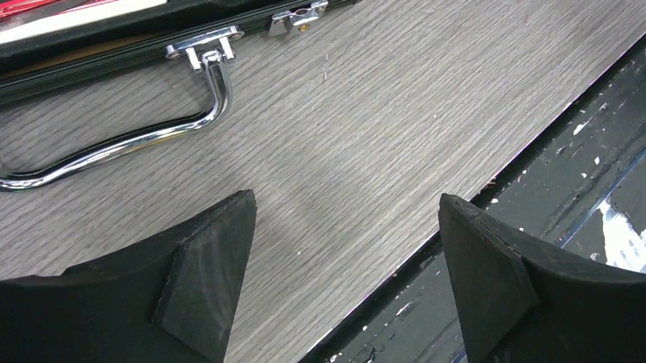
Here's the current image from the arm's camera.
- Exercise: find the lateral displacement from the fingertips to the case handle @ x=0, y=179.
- 5.7in left.
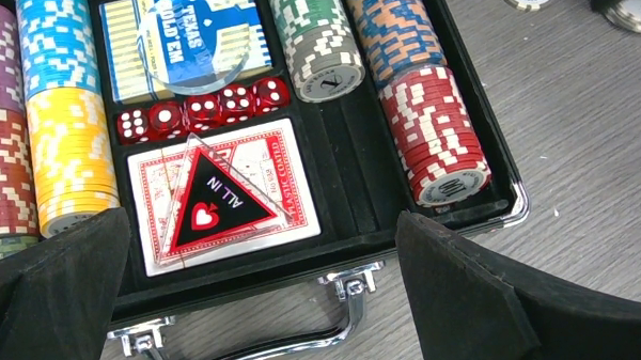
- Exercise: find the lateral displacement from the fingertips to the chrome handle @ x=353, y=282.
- 1.7in right.
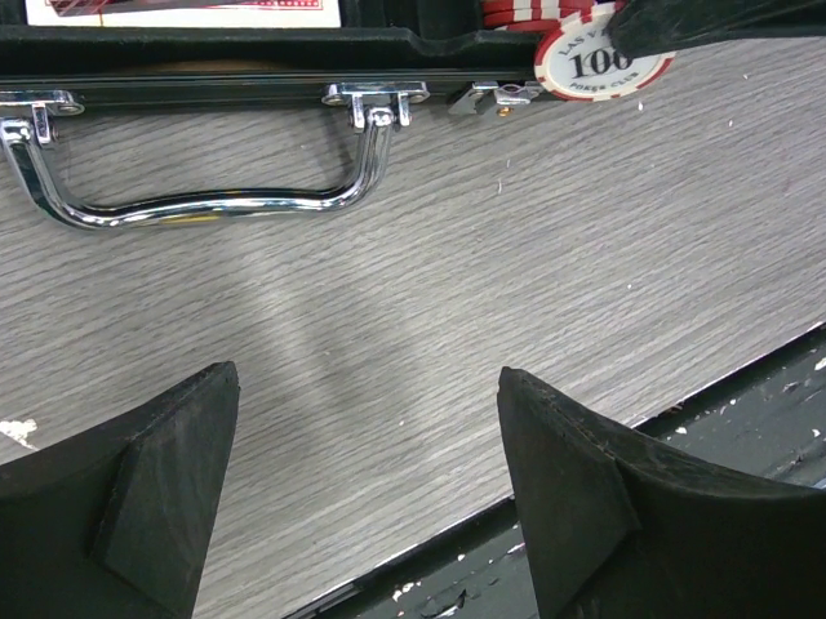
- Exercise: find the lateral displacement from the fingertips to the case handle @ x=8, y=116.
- 3.8in left.
